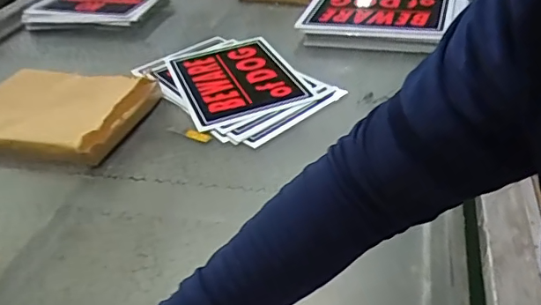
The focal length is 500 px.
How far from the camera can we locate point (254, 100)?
3.432 ft

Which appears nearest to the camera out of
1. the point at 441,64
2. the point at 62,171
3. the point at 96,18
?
the point at 441,64

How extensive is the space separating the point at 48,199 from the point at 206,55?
540 millimetres

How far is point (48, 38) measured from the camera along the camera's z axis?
4.544 feet

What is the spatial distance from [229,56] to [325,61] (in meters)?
0.242

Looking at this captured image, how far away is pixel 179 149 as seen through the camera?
0.881 meters

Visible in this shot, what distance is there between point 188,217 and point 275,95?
1.221 feet

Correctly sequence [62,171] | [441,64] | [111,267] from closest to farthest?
[441,64]
[111,267]
[62,171]

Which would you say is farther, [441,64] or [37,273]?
[37,273]

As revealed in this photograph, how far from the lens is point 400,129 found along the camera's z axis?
0.347 metres

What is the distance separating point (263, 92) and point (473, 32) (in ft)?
2.607

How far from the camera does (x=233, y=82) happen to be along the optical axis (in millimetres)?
1087

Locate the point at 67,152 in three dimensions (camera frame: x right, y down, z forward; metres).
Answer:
(-0.357, 0.001, 0.875)

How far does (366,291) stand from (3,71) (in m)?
1.098

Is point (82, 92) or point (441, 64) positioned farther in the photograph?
point (82, 92)

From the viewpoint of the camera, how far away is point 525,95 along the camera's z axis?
25.0 cm

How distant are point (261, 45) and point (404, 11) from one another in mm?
361

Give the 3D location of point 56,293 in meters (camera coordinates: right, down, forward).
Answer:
(-0.281, 0.185, 0.655)

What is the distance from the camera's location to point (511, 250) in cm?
63.9

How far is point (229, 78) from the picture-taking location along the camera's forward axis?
1101mm

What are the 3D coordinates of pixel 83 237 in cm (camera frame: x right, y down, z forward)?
(-27.4, 12.4, 72.7)

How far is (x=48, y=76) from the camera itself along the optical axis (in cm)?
102.6

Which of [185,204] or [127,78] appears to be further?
[127,78]
